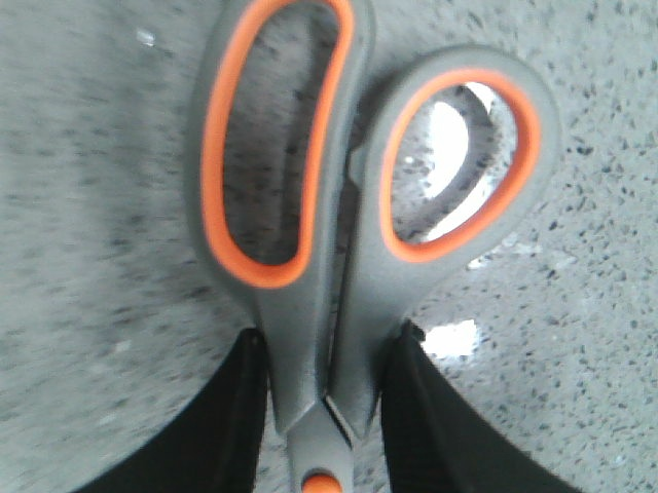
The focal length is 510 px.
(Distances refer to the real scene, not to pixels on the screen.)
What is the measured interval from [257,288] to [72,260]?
0.216ft

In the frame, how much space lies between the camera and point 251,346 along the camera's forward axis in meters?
0.10

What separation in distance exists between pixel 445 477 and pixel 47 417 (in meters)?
0.13

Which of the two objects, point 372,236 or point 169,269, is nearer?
point 372,236

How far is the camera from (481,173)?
134 millimetres

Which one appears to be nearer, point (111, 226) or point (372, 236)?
point (372, 236)

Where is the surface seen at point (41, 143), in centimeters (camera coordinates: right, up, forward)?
(-7.6, 2.2, 13.5)

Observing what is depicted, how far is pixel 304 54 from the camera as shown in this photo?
129mm

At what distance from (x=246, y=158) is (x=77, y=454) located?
0.10m

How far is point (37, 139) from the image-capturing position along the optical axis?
0.443ft

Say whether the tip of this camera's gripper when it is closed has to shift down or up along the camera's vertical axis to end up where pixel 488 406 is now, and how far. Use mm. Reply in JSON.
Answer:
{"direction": "down", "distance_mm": 18}

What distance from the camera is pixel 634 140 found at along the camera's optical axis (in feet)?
0.43

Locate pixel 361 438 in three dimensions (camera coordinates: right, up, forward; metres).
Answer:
(0.007, -0.046, 0.110)

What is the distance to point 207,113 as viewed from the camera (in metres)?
0.11

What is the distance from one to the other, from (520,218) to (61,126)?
0.384 ft

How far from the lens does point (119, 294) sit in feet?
0.47

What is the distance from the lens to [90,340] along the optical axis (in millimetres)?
145

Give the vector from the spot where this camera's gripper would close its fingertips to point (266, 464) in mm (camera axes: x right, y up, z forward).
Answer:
(-18, -37, 34)

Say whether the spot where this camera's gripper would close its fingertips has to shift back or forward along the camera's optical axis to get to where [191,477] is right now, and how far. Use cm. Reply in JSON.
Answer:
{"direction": "back", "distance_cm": 5.3}

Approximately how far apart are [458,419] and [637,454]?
103 mm

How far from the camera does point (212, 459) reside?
6.7 centimetres

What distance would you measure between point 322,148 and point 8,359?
0.11 metres

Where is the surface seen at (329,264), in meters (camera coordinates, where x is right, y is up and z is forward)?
(0.000, -0.008, 0.107)

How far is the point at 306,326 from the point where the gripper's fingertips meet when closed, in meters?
0.02

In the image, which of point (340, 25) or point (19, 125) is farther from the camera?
point (19, 125)
